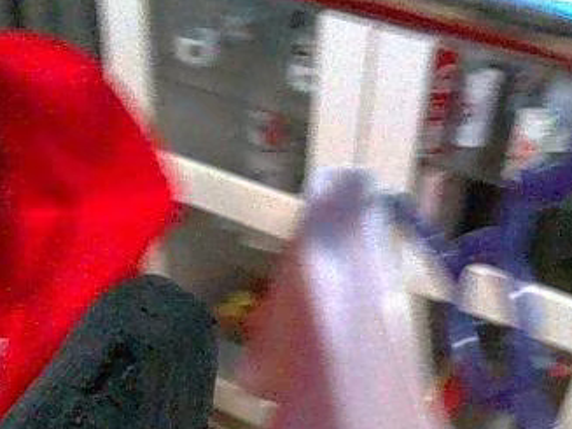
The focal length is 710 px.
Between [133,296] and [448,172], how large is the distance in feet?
2.339

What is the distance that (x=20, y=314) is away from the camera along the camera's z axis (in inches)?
9.63

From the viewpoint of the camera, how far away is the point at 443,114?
738 millimetres

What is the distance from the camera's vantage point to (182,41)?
92.7 centimetres

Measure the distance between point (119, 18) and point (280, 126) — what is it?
0.261 m

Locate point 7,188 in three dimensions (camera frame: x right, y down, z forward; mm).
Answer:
(-97, -9, 269)

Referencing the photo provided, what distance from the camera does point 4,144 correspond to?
0.868ft

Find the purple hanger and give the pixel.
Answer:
(516,233)

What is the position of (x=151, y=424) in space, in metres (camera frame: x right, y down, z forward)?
(-0.015, 0.023, 0.080)

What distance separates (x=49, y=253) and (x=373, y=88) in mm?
513

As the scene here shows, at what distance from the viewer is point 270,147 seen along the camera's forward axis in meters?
1.044

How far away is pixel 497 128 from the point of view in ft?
2.508

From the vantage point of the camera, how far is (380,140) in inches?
29.34

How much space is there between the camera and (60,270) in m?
0.241

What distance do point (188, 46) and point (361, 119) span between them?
295 millimetres
